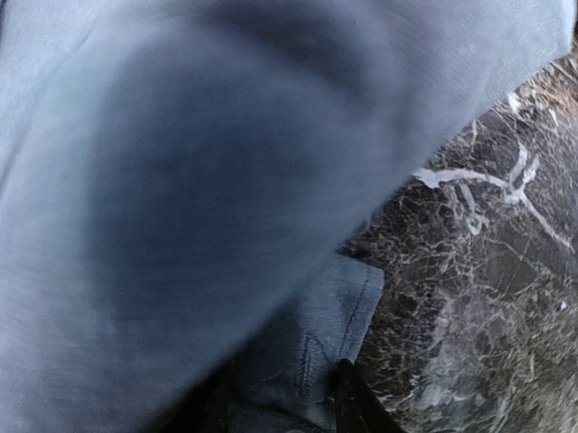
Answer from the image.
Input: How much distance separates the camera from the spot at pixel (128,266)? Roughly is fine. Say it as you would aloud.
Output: one hundred one millimetres
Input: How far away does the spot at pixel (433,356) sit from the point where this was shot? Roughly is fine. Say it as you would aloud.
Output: ninety-seven millimetres
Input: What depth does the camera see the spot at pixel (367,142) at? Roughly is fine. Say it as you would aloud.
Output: one hundred six millimetres
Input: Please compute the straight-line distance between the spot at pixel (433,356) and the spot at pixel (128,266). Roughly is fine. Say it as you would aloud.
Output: one hundred sixteen millimetres
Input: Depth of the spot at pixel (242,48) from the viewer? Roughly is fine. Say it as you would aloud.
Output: one hundred thirteen millimetres
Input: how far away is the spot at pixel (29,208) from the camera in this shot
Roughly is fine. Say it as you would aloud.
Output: one hundred three millimetres
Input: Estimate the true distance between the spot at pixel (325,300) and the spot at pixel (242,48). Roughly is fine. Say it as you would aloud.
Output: one hundred two millimetres
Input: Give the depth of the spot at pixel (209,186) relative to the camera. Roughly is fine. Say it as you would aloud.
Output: one hundred four millimetres
